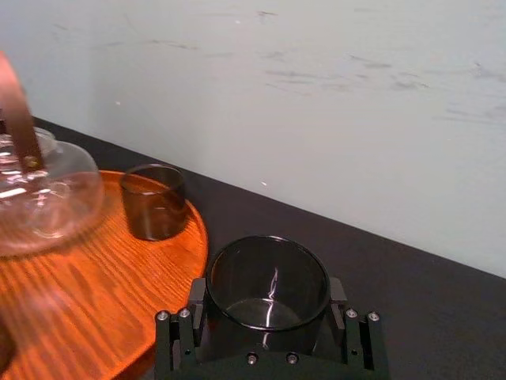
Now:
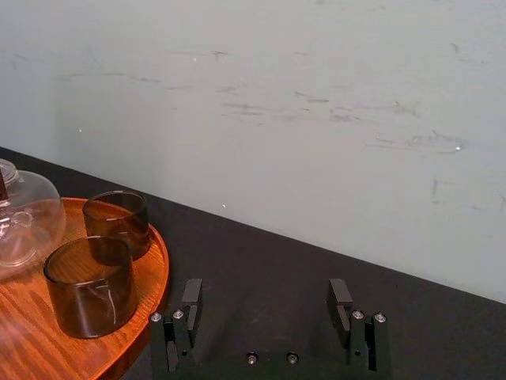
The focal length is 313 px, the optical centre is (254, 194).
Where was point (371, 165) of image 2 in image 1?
[438, 142]
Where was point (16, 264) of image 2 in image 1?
[55, 235]
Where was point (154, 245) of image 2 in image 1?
[191, 222]
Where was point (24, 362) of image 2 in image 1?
[62, 335]
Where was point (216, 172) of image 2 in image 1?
[257, 148]
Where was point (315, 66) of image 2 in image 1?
[378, 25]
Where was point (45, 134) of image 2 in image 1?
[85, 108]
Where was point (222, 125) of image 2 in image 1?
[266, 95]
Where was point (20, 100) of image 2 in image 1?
[61, 72]
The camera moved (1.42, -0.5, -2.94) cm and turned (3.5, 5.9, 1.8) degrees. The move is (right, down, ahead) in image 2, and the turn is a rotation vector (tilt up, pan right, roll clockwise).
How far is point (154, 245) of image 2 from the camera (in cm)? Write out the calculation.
In image 1: (191, 222)
Lens distortion: small
Without the rotation = (191, 222) rotated by (-3.5, -5.9, -1.8) degrees = (157, 245)
Parallax in x = 157 - 154 = 3 px, too small to triangulate
Estimated depth ≈ 37.7 cm
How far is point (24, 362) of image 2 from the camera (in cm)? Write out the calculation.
In image 1: (62, 335)
Lens distortion: small
Without the rotation = (62, 335) rotated by (-3.5, -5.9, -1.8) degrees = (13, 378)
Parallax in y = 378 - 362 = 16 px
Pixels from centre = 378 - 194 = 184 px
Depth = (focal length * move down - pixels from centre * move ahead) / parallax = (313 * (-0.5) - 184 * (-2.94)) / 16 = (-156.5 - (-540.96)) / 16 = 384.46 / 16 = 24.0 cm
